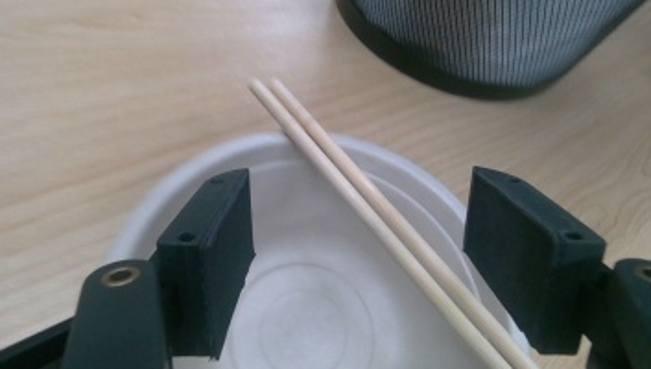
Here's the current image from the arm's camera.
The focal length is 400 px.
Input: Depth reading at point x=200, y=176? Report lengths in centimetres. Digits only.
Output: 13.7
Input: Depth reading at point x=157, y=107? Report lengths in centimetres. Digits only.
Output: 20.2
Input: Depth reading at point x=482, y=30? Report lengths in centimetres. Digits only.
Output: 22.3
Input: Depth reading at point x=150, y=334? Report lengths in centimetres. Digits only.
Output: 5.4
Input: Depth reading at point x=8, y=95? Report lengths in centimetres. Digits only.
Output: 18.7
Input: Depth reading at point x=201, y=159? Report lengths in centimetres. Digits only.
Output: 13.9
Input: How far apart, point to point, are point x=200, y=176 and point x=482, y=30? Report lengths in centimetres. Digits only.
Output: 17.8
